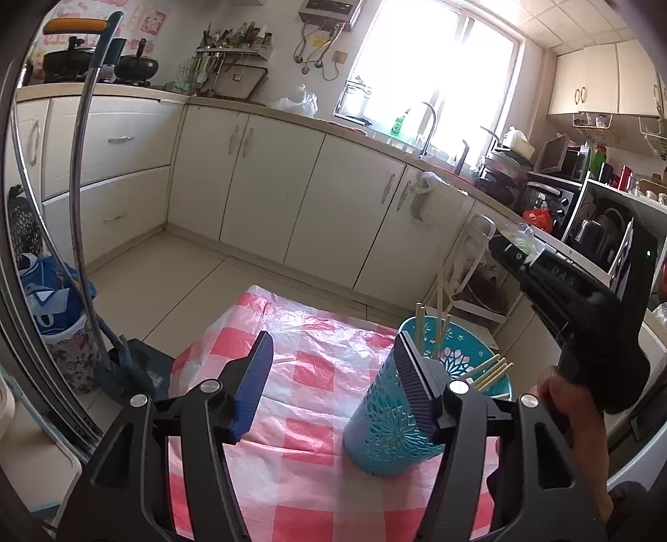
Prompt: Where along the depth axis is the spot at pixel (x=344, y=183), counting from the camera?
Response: 107.6 cm.

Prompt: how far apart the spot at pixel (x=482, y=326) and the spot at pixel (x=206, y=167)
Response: 157.1 cm.

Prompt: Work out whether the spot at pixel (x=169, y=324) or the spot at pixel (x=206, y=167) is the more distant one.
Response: The spot at pixel (x=206, y=167).

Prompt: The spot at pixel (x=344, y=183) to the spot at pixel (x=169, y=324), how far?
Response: 91.3 cm.

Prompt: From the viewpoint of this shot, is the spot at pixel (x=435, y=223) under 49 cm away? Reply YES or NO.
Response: NO.

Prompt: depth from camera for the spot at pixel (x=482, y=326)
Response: 109.5 cm.

